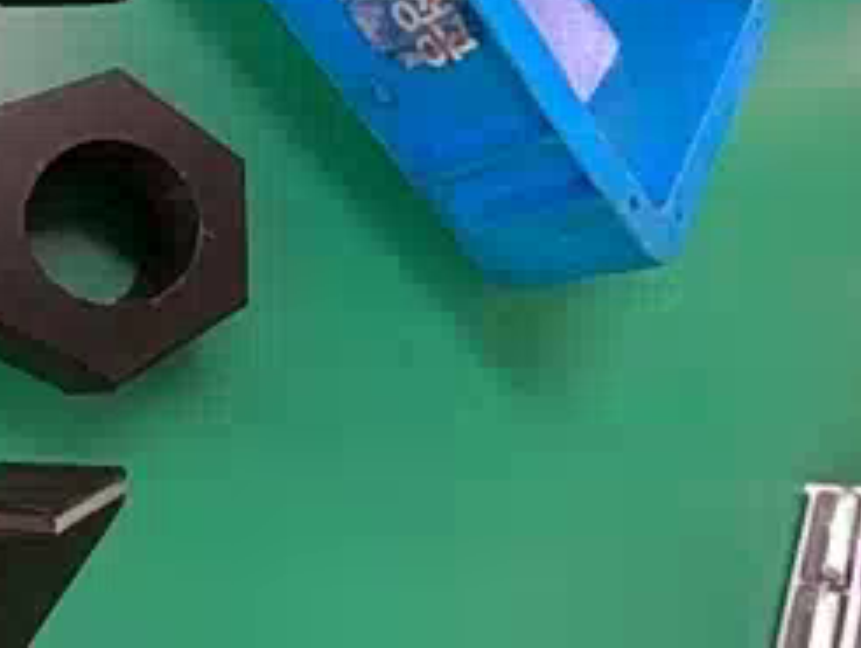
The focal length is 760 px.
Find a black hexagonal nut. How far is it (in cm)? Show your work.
Location: (96, 127)
Endpoints: (84, 82), (84, 390)
Apparent size = 390 - 82 = 308 px
Actual size: about 9.2 cm
Distance from the camera = focal length * actual size / apparent size = 760 * 9.2 / 308 = 22.7 cm
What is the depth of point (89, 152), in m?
0.25
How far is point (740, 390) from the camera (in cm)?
56.5
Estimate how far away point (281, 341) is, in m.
0.31
